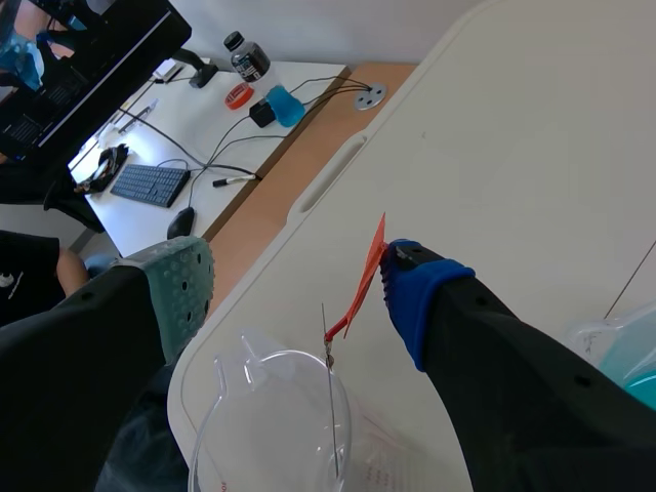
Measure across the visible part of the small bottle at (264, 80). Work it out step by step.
Real size ≈ 22.1 cm
Endpoints: (230, 35), (295, 122)
Apparent size = √((295 - 230)² + (122 - 35)²) = 109 px
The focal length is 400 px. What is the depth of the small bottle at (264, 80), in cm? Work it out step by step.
Depth = focal length · real size / apparent size = 400 · 22.1 / 109 = 81.1 cm
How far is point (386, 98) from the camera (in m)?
0.803
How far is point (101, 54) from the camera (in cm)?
106.3
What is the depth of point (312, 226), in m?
0.384
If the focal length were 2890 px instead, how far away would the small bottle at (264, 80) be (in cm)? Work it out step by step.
Depth = focal length · real size / apparent size = 2890 · 22.1 / 109 = 586.0 cm
